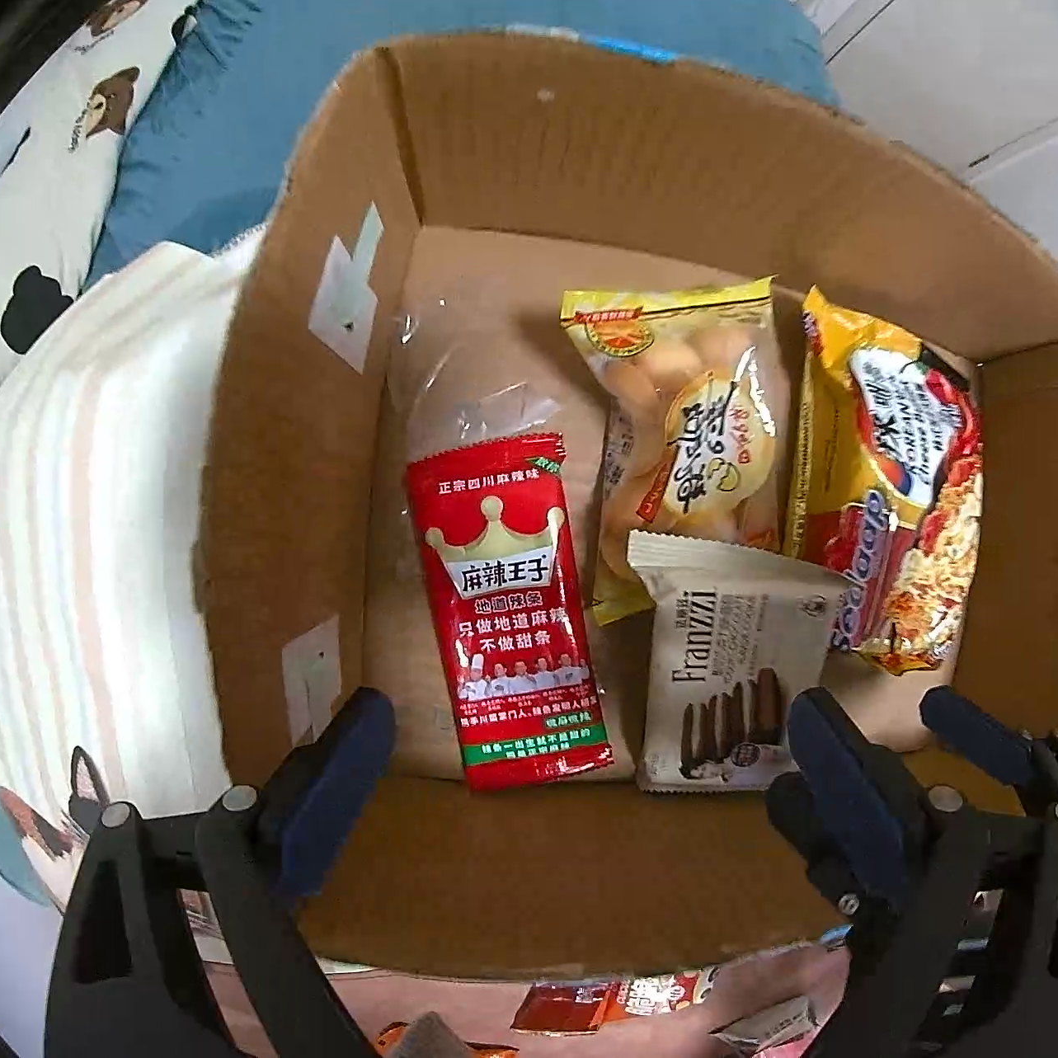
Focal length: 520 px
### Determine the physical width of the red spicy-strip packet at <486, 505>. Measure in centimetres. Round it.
6 cm

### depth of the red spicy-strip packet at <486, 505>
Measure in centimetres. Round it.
18 cm

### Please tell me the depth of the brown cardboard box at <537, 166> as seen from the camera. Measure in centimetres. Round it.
14 cm

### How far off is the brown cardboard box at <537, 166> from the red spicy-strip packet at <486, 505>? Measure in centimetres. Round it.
13 cm

